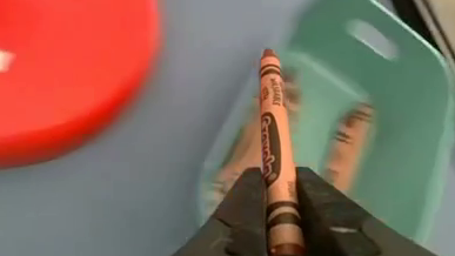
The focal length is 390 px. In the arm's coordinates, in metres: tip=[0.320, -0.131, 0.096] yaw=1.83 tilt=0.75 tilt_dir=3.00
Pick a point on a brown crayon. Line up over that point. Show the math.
Brown crayon: at (271, 129)
Spot straight below the gripper: (195, 220)
Error right in the picture ≈ -0.001 m
Error up in the picture ≈ 0.019 m
Picture right, in the arm's axes = (cos(yaw), sin(yaw)) = (cos(1.83), sin(1.83)) = (-0.256, 0.967)
Picture up, in the arm's axes = (-sin(yaw), cos(yaw)) = (-0.967, -0.256)
Move = error right · picture right + error up · picture up = -0.001 · (-0.256, 0.967) + 0.019 · (-0.967, -0.256) = (-0.018, -0.006) m
Target = tip + move = (0.320, -0.131) + (-0.018, -0.006) = (0.302, -0.137) m
Distance to move = √((-0.018)² + (-0.006)²) = 0.019 m
Lined up already (within 0.02 m)? 0.019 < 0.02, so yes
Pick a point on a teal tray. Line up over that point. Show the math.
Teal tray: at (396, 119)
Spot straight below the gripper: (195, 220)
Error right in the picture ≈ 0.124 m
Error up in the picture ≈ 0.066 m
Picture right, in the arm's axes = (cos(yaw), sin(yaw)) = (cos(1.83), sin(1.83)) = (-0.256, 0.967)
Picture up, in the arm's axes = (-sin(yaw), cos(yaw)) = (-0.967, -0.256)
Move = error right · picture right + error up · picture up = 0.124 · (-0.256, 0.967) + 0.066 · (-0.967, -0.256) = (-0.096, 0.103) m
Target = tip + move = (0.320, -0.131) + (-0.096, 0.103) = (0.224, -0.028) m
Distance to move = √((-0.096)² + 0.103²) = 0.141 m
Lined up already (within 0.02 m)? 0.141 ≥ 0.02, so no
